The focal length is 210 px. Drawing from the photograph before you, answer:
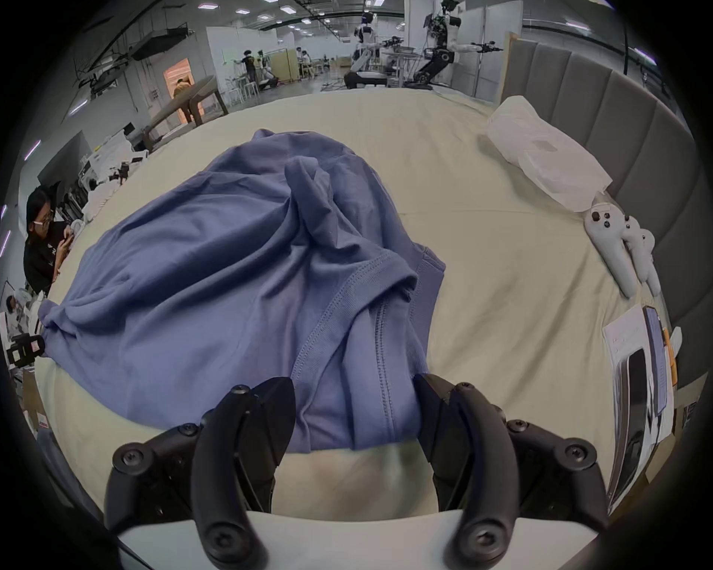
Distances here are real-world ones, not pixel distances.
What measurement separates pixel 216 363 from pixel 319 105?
58.1 centimetres

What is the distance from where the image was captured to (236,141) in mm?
314

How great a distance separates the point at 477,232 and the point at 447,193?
5.5 centimetres

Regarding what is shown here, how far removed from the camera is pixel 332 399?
105 millimetres

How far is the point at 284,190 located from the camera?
0.616 ft

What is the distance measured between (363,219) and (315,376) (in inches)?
4.63

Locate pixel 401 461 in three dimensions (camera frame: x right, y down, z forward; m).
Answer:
(0.023, 0.090, 0.082)

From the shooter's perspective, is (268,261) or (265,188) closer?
(268,261)

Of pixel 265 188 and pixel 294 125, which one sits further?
pixel 294 125

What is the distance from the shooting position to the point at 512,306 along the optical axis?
122 millimetres

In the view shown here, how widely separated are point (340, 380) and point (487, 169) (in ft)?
0.949

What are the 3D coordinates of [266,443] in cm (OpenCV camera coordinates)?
(-3.7, 6.5, 6.6)

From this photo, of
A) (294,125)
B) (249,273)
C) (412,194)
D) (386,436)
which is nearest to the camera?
(386,436)

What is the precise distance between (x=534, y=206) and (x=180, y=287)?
1.235 feet

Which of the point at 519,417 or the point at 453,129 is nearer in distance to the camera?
the point at 519,417

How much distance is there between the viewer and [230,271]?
145mm

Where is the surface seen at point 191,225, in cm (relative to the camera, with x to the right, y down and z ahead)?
(-17.7, -6.4, 17.8)

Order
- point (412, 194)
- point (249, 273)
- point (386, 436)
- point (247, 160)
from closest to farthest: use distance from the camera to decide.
point (386, 436), point (249, 273), point (412, 194), point (247, 160)

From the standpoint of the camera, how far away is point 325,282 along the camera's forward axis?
5.38 inches

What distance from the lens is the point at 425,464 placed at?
0.262 feet

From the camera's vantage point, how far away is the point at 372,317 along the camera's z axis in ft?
0.399

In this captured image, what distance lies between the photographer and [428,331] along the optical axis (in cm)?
11.8

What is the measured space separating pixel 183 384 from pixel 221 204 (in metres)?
0.180
